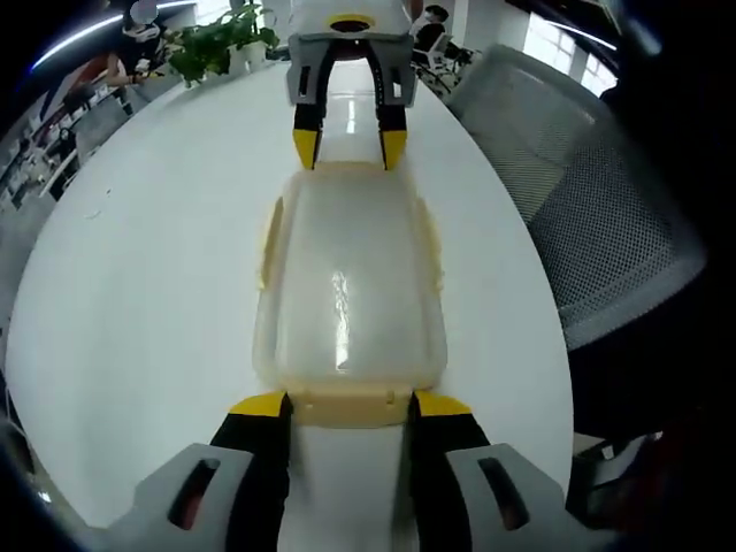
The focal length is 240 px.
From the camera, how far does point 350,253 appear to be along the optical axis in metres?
0.154

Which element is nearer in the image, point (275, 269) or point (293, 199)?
point (275, 269)

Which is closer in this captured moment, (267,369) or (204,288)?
(267,369)

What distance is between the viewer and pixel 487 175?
0.222m

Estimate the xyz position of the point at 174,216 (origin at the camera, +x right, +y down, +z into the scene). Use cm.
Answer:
(-18.5, -6.2, 18.5)

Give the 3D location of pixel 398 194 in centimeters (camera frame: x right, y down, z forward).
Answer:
(3.1, -6.8, 18.8)

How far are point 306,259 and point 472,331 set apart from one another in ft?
0.376

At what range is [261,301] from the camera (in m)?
0.143

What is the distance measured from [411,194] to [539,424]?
203 mm

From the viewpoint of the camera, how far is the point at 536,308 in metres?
0.147

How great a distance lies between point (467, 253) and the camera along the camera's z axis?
6.62 inches

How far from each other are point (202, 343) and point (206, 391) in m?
0.032

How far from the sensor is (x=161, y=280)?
151 millimetres

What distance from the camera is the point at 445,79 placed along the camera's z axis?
2634 mm

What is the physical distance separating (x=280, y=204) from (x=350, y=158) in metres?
0.092

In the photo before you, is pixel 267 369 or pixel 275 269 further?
pixel 275 269

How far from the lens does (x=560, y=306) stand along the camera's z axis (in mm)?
153
